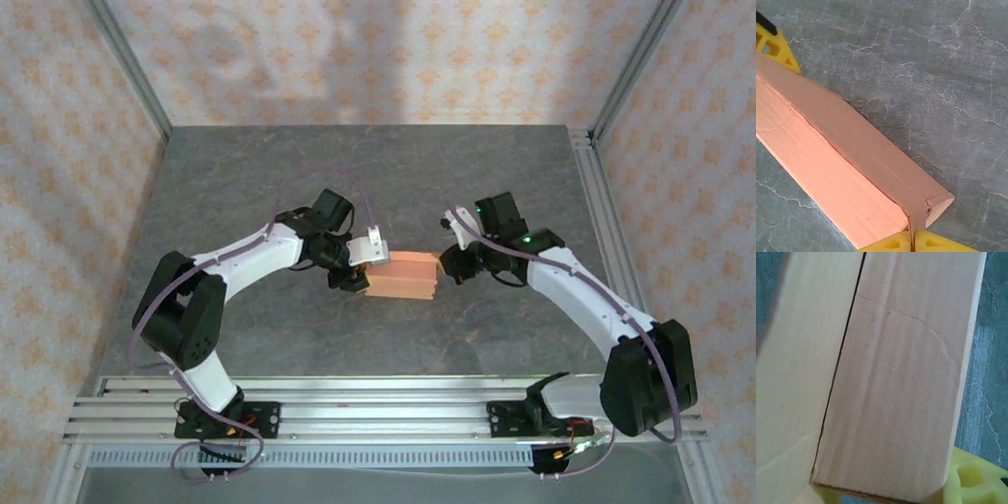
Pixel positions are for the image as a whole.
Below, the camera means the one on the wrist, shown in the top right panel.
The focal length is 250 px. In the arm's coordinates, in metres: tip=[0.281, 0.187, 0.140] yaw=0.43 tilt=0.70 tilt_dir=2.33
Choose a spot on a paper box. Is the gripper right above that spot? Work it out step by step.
Paper box: at (834, 167)
Spot straight below the gripper: (951, 218)
Error right in the image ≈ -0.043 m
Error up in the image ≈ 0.031 m
Image right, in the arm's axes = (cos(yaw), sin(yaw)) = (cos(0.43), sin(0.43)) = (0.909, 0.417)
Image up, in the arm's axes = (-sin(yaw), cos(yaw)) = (-0.417, 0.909)
Move = error right * image right + error up * image up = -0.043 * (0.909, 0.417) + 0.031 * (-0.417, 0.909) = (-0.052, 0.010) m
Goal = tip + move = (0.281, 0.187) + (-0.052, 0.010) = (0.229, 0.197) m
Length of the move = sqrt((-0.052)^2 + 0.010^2) = 0.053 m
Lined up (within 0.02 m)? 0.053 >= 0.02, so no
